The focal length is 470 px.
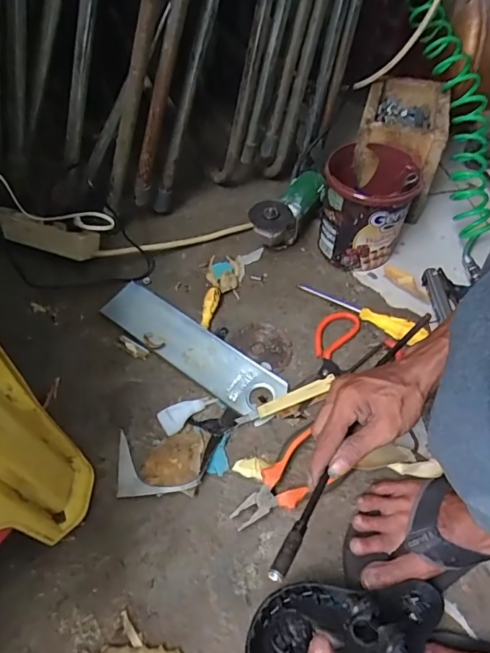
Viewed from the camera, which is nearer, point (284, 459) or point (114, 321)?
point (284, 459)

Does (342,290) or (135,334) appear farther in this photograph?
(342,290)

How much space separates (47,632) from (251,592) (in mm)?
212

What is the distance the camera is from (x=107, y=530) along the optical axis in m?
0.542

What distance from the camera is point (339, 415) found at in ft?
1.463

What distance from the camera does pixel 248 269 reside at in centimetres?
79.6

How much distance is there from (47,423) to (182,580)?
0.223 m

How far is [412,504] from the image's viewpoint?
0.536 metres

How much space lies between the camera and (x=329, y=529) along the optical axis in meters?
0.551

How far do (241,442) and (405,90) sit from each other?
722 mm

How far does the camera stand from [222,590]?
507mm

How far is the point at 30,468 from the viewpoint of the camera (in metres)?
0.455

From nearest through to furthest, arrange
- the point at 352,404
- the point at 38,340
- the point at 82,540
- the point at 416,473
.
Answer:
1. the point at 352,404
2. the point at 82,540
3. the point at 416,473
4. the point at 38,340

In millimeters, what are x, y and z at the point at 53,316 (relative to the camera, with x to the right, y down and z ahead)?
(-289, -16, 709)

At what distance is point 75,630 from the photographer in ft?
1.574

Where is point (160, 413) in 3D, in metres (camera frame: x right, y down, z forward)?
(-0.111, 0.113, 0.614)

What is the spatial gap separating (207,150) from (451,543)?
884 millimetres

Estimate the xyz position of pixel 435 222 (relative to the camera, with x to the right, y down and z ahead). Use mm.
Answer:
(350, -191, 863)

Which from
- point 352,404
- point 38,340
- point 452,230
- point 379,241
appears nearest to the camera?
point 352,404

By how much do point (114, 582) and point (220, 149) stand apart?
0.888 m

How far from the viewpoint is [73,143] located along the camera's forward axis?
742mm

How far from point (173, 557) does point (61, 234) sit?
50.5cm

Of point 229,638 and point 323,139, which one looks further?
point 323,139
